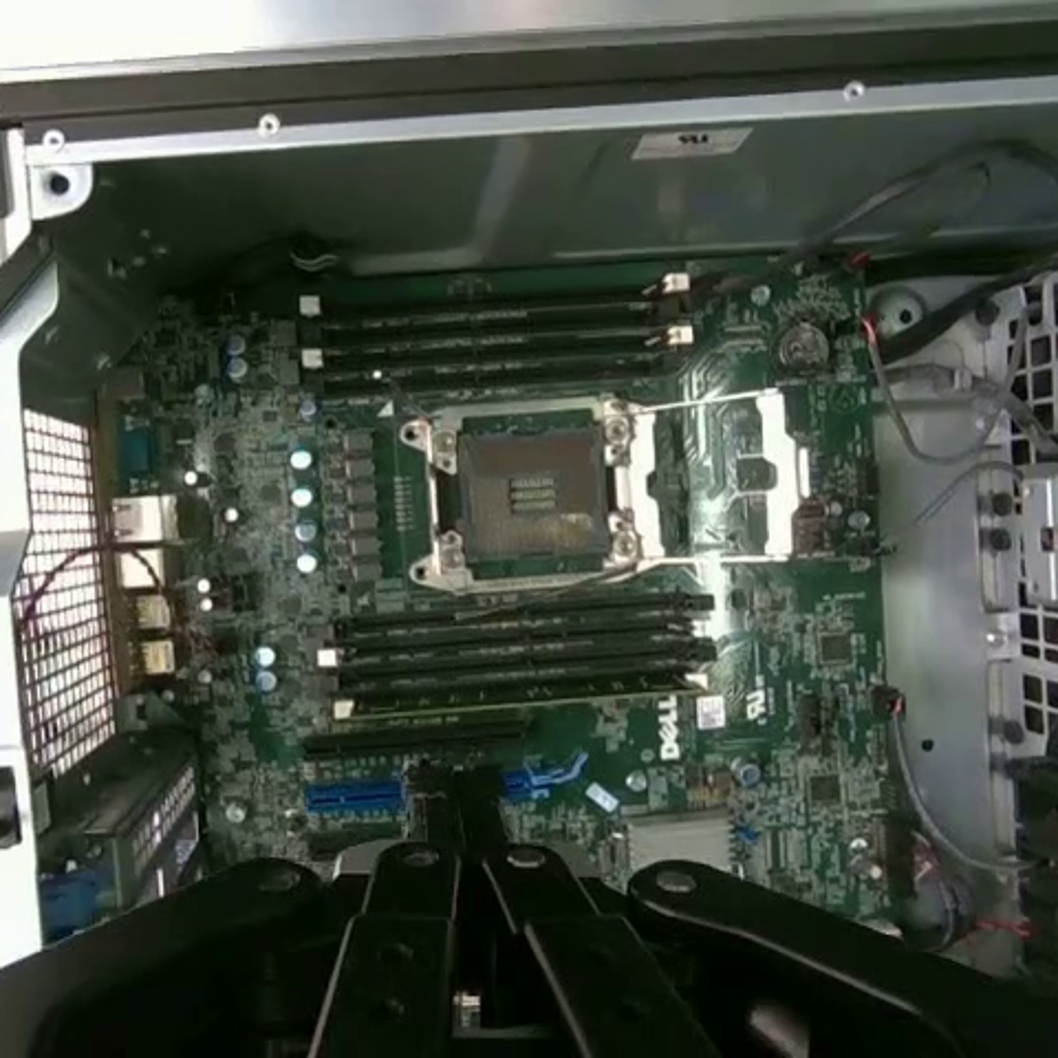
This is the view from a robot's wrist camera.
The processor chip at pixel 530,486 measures two inches across.
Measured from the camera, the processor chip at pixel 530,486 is fourteen inches away.
